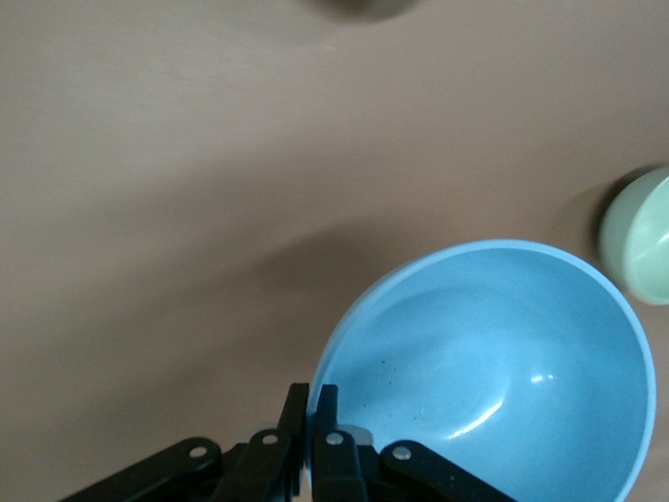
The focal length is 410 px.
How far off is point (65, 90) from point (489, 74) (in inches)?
12.35

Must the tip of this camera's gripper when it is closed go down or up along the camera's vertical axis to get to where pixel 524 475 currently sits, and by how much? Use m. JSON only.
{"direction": "down", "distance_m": 0.024}

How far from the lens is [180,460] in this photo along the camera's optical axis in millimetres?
105

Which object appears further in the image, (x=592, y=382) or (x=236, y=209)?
(x=236, y=209)

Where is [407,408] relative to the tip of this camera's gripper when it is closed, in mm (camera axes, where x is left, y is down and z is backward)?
(-40, 3, -8)

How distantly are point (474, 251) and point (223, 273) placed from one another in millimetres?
222

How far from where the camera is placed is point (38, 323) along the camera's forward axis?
293 millimetres

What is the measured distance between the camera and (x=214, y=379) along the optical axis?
345 mm

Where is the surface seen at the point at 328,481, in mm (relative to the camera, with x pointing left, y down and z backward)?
(2, 51, -91)

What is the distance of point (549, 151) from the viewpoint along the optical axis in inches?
14.52

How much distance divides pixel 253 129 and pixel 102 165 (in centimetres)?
10.7

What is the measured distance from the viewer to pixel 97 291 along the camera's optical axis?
0.980 feet

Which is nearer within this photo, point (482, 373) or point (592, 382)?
point (592, 382)

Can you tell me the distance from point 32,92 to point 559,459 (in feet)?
1.14

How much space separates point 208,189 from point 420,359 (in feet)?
0.68

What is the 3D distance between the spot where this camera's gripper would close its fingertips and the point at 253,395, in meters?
0.21

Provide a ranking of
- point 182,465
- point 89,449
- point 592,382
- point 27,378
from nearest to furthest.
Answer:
point 182,465
point 592,382
point 27,378
point 89,449

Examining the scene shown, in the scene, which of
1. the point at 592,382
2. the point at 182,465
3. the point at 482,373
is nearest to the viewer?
the point at 182,465

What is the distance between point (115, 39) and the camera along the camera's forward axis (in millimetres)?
259

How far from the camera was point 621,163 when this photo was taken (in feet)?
1.29

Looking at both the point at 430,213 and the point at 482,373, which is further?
the point at 430,213

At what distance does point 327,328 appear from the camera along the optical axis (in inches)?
14.18

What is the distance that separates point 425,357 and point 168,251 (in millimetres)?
218

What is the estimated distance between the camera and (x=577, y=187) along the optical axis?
0.39 m

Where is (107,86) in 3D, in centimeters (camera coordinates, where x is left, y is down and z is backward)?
(15.2, -11.2, -26.5)

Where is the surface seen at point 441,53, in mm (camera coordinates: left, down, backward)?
(-82, -159, -317)

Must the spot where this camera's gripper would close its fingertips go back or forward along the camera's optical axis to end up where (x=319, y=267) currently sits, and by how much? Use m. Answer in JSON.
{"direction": "forward", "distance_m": 0.177}
